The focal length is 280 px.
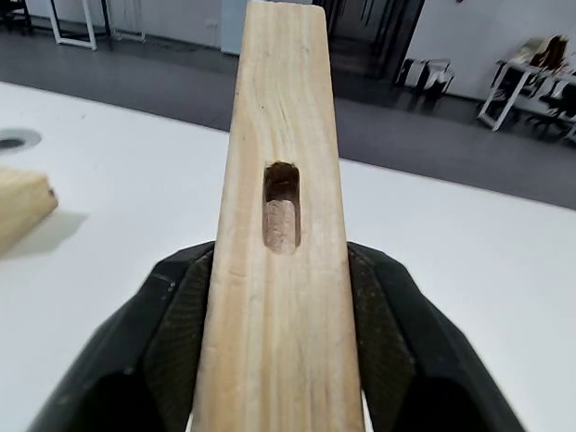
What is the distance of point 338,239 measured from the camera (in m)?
0.085

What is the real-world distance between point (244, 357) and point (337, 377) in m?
0.023

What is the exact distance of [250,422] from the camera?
0.200ft

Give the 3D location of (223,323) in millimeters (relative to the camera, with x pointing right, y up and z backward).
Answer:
(-16, -27, -70)

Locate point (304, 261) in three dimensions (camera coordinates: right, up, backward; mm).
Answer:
(5, -13, -81)

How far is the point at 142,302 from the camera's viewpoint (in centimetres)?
5.7

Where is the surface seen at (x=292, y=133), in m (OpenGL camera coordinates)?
(0.002, 0.031, -0.106)

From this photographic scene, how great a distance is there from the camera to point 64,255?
16.9 cm

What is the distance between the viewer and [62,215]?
195mm

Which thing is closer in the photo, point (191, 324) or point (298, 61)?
point (191, 324)

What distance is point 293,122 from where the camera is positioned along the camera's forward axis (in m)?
0.108

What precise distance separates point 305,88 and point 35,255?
181 mm

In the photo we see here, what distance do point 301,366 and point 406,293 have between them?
0.031 metres

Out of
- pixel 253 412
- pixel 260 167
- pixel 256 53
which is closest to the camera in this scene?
pixel 253 412

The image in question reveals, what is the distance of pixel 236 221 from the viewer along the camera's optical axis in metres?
0.085

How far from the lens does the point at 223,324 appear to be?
70 mm

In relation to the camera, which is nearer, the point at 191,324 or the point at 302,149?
the point at 191,324

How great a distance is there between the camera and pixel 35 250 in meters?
0.167

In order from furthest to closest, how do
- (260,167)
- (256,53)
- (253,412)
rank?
(256,53) > (260,167) > (253,412)

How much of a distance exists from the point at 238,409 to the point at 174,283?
32 mm

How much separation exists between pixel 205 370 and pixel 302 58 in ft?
0.402

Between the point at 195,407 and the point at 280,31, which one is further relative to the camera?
the point at 280,31

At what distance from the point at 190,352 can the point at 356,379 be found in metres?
0.040
